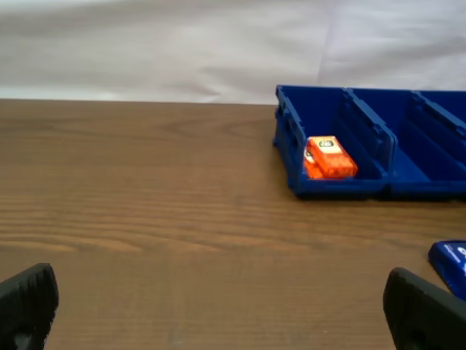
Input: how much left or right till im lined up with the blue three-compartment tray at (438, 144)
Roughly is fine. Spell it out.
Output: Right twenty-six centimetres
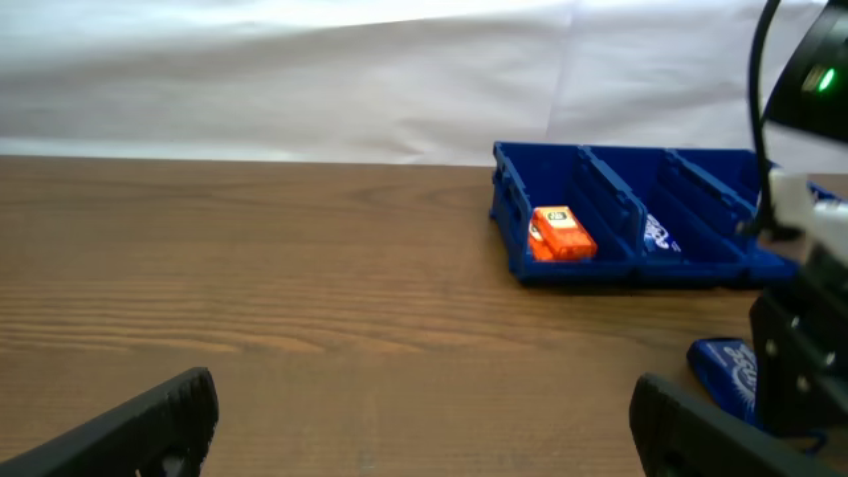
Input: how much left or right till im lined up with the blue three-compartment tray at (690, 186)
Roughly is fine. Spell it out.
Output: Right twenty-six centimetres
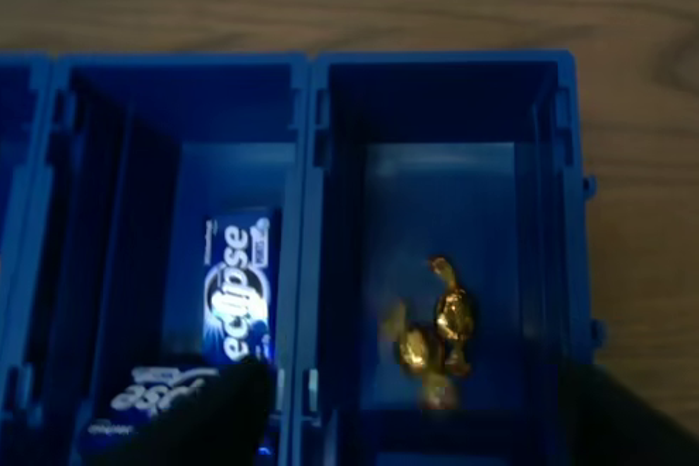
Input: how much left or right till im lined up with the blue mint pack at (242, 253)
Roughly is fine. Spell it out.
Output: Left eight centimetres
